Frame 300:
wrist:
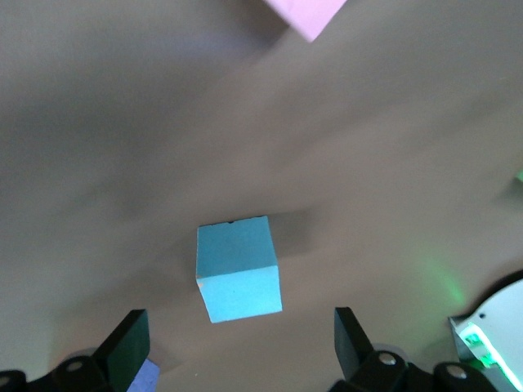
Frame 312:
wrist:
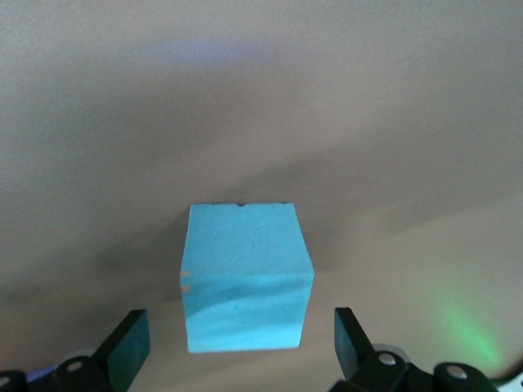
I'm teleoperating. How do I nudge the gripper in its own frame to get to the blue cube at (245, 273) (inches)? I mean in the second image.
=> That's 0 inches right, 1 inch up and 1 inch back.
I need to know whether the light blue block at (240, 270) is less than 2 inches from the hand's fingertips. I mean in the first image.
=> no
